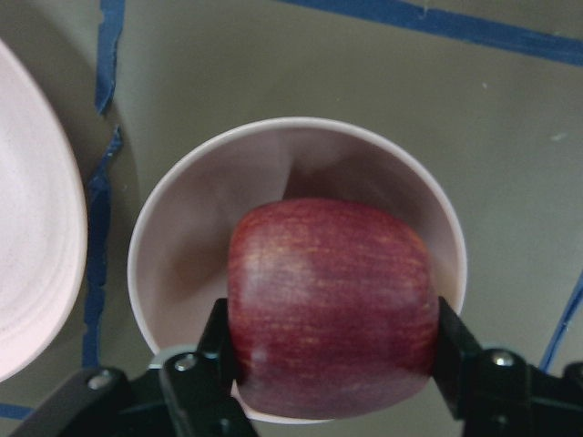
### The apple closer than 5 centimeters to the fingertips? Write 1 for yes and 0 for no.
1

